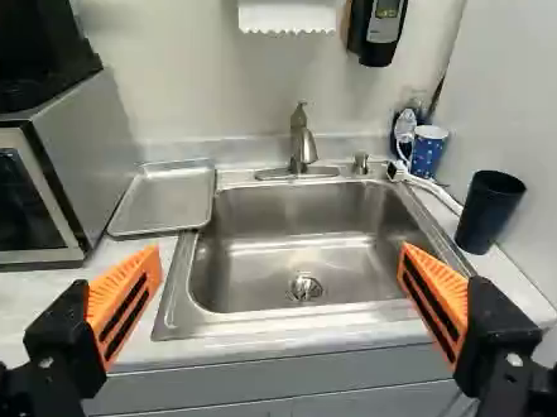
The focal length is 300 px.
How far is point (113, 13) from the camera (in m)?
0.734
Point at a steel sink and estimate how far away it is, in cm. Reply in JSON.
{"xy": [179, 295], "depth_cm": 58.1}
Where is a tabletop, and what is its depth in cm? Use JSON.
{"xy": [18, 312], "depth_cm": 54.4}
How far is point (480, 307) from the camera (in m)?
0.119
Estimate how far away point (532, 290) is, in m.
0.571
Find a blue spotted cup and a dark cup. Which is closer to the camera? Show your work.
Blue spotted cup: pixel (427, 153), depth ≈ 83.8 cm
Dark cup: pixel (490, 211), depth ≈ 59.2 cm
Compare the depths: 59.2 < 83.8
Closer: dark cup
